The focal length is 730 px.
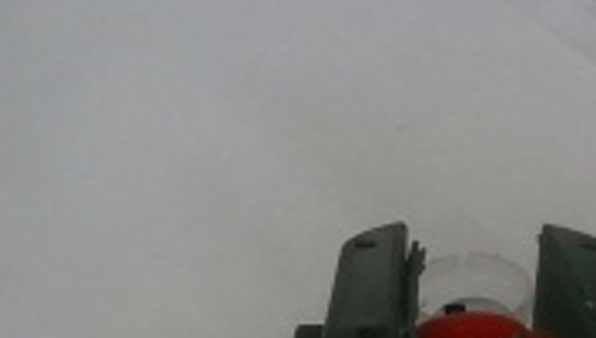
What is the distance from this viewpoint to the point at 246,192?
180 millimetres

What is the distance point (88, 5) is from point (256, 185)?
0.280 feet

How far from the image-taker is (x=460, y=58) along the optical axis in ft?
0.649

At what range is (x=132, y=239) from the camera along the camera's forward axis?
17.7cm

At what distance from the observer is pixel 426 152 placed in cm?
18.0

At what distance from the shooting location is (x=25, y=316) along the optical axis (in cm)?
16.8

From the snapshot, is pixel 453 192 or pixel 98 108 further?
pixel 98 108

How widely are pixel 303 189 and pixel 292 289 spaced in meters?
0.027

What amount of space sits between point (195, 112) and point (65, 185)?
3.7cm

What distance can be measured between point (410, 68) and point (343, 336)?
13.3 centimetres

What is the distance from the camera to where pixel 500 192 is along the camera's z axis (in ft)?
0.559

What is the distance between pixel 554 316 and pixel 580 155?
0.101m

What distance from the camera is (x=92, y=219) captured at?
0.597ft

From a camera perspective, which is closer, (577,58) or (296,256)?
(296,256)

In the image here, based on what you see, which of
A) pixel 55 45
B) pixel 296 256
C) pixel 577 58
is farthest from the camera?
pixel 55 45

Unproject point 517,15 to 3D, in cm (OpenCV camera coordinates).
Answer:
(6.2, -4.4, 20.5)

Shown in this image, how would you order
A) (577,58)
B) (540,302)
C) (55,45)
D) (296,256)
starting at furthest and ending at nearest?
(55,45)
(577,58)
(296,256)
(540,302)

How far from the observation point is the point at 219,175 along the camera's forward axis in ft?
0.606

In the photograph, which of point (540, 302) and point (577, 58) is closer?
point (540, 302)

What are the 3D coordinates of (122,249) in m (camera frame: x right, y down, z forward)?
(-0.040, 0.019, 0.176)

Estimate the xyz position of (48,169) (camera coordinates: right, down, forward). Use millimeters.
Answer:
(-61, 1, 193)

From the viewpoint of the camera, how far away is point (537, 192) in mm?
169

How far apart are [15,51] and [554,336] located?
18.3 cm
